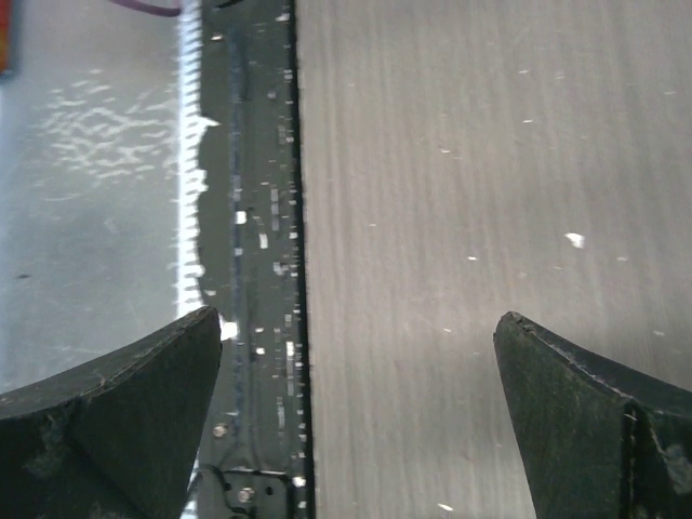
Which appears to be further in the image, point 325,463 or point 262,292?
point 262,292

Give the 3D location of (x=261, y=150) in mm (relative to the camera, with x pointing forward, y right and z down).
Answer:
(401, -71, -92)

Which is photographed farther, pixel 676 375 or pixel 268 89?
pixel 268 89

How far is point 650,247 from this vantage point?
0.253 meters

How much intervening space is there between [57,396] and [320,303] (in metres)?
0.276

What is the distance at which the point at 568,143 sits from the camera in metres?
0.282

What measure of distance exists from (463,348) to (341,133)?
0.188 m

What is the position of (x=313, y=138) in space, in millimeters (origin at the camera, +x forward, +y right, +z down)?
(379, -26, -97)

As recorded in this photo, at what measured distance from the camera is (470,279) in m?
0.301

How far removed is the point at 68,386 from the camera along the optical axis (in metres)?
0.087

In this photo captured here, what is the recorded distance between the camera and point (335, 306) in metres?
0.348

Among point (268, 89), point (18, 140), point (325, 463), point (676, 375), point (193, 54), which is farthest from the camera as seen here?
point (18, 140)

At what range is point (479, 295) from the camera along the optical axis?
0.297 meters

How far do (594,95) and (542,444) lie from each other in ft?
0.808

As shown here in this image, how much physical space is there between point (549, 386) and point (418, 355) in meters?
0.210

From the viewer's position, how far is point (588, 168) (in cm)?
27.5

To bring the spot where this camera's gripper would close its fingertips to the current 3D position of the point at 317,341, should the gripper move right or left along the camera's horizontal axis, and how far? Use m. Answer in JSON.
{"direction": "left", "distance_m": 0.025}

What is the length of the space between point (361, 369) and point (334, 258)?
0.275 feet

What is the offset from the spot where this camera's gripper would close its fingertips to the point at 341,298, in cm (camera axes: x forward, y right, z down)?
(19.7, -0.7, 0.9)

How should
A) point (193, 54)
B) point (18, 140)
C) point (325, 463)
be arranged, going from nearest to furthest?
point (325, 463) < point (193, 54) < point (18, 140)

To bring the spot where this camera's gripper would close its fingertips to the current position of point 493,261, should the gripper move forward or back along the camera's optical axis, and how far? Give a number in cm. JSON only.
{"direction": "forward", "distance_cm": 14.6}

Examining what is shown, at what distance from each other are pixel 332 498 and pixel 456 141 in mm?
265

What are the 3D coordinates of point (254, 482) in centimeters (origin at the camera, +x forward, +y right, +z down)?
(35.1, -6.8, 16.8)

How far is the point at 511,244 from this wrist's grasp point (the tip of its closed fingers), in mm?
177

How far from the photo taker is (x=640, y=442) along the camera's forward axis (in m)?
0.070

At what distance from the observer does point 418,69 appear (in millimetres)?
340

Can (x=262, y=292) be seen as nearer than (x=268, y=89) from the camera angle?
Yes
